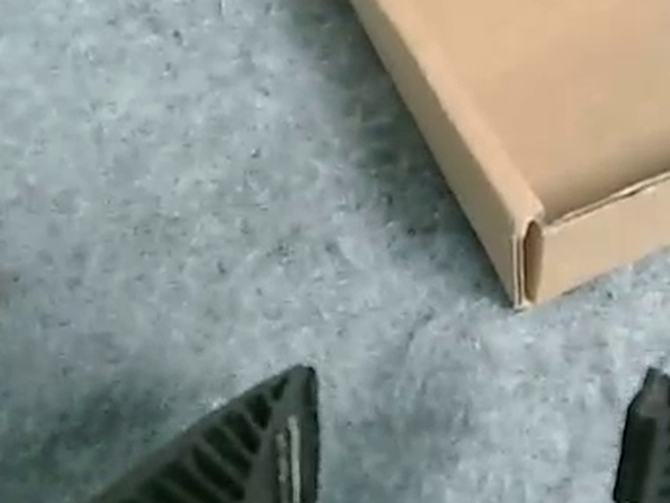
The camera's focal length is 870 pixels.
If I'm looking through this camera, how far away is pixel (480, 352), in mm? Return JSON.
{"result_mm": 180}
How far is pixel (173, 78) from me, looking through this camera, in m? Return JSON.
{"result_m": 0.224}
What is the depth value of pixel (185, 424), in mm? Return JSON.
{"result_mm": 185}
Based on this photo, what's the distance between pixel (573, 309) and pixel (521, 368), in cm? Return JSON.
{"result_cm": 1.7}
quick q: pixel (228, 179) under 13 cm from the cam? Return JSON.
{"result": false}
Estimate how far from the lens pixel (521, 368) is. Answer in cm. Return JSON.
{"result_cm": 17.7}
